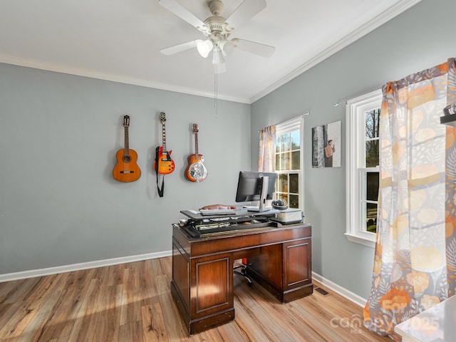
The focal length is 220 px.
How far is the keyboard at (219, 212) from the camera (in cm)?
210.0
